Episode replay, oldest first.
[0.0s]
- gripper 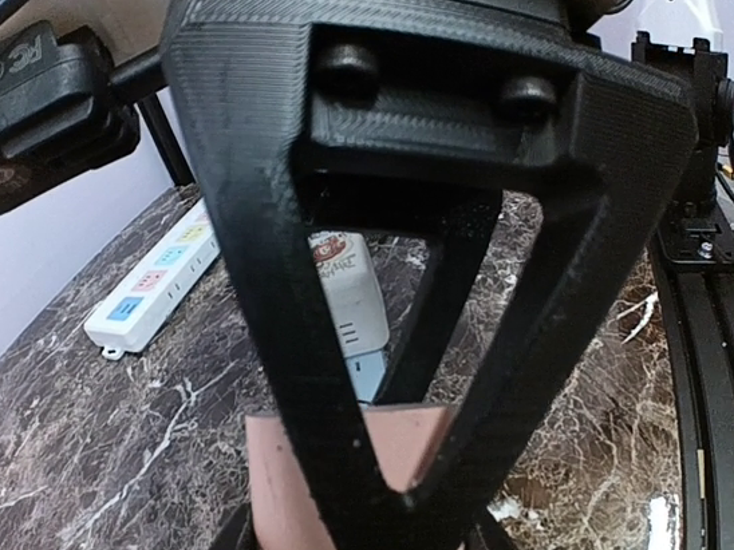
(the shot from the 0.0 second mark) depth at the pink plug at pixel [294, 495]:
73 mm
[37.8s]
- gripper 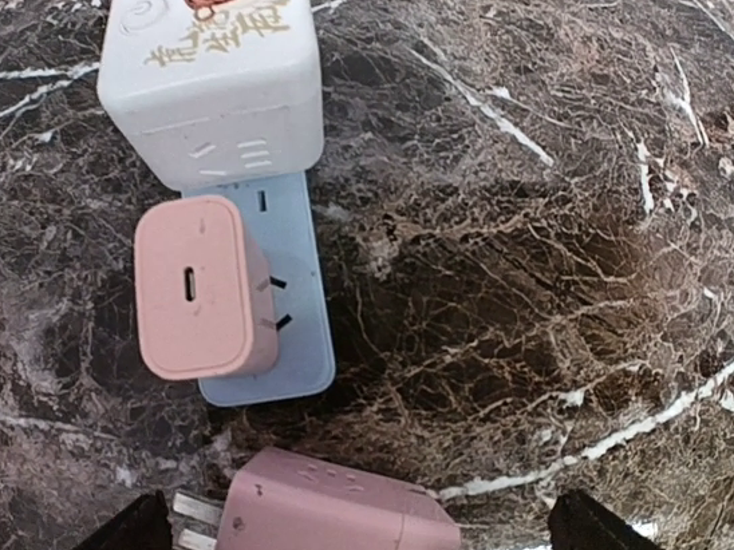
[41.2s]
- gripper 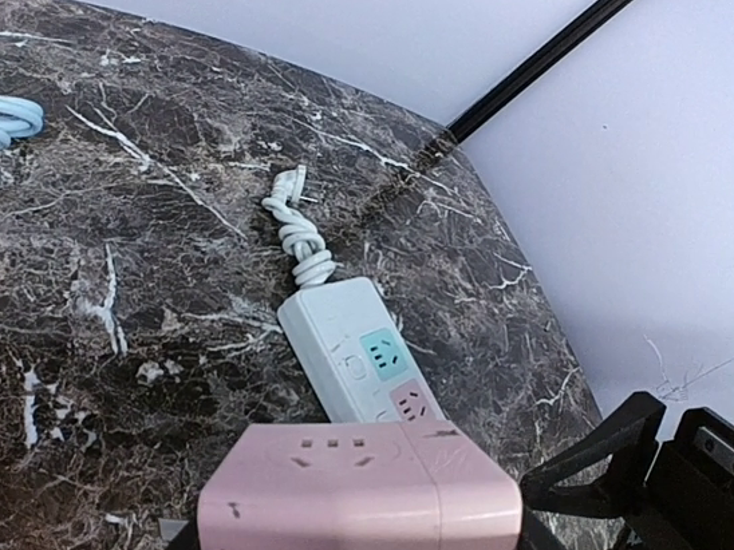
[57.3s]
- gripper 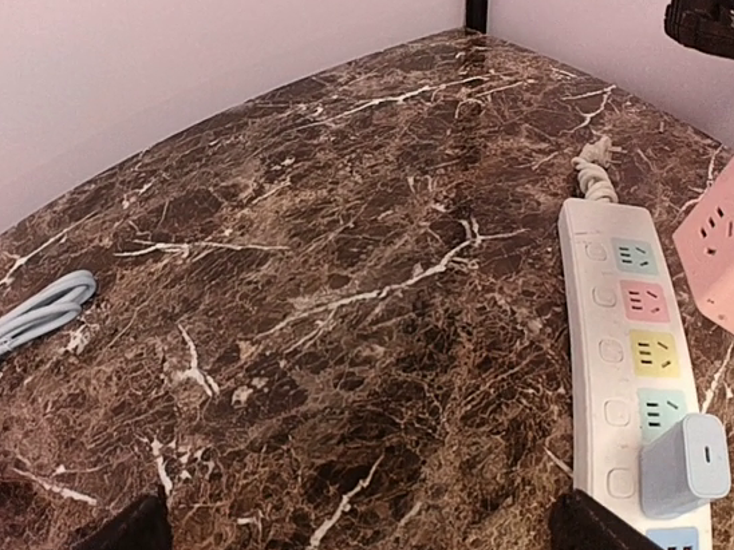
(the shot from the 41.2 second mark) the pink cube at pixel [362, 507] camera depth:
72 mm
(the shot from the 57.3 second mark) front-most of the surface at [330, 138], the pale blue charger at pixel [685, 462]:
The pale blue charger at pixel [685, 462]
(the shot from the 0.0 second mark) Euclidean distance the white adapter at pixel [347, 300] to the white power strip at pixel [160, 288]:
249 mm
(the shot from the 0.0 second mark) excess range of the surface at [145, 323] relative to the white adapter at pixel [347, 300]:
139 mm
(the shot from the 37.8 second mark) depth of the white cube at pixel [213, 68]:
95 mm
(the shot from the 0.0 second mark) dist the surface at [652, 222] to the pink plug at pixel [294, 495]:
71 mm
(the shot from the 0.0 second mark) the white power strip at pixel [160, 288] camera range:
413 mm
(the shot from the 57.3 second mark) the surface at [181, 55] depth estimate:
493 mm
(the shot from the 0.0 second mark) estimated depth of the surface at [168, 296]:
420 mm
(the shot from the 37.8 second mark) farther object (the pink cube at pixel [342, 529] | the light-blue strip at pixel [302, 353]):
The light-blue strip
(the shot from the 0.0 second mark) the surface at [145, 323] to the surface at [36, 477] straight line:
176 mm
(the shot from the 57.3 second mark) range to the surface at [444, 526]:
220 mm
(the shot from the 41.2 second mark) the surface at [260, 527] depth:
69 mm
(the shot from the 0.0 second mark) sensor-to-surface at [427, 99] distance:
52 mm
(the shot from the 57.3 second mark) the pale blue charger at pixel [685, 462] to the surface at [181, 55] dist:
612 mm
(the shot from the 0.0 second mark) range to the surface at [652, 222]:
50 mm
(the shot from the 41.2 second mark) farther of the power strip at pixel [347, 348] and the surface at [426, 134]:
The surface at [426, 134]
